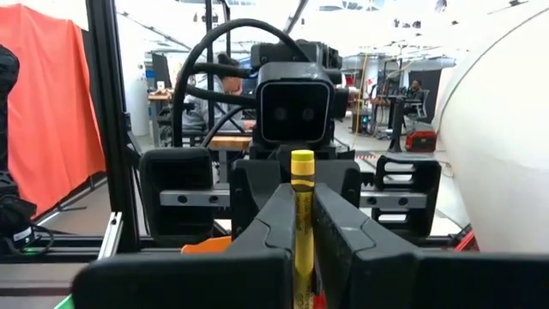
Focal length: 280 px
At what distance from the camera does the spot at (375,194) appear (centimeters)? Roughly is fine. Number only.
18
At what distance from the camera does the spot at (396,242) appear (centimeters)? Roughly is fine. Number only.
6
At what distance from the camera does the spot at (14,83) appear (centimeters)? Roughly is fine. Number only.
52
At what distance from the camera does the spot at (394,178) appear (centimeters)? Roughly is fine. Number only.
20
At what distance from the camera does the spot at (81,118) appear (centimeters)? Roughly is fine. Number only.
301
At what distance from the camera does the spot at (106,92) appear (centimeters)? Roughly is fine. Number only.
47
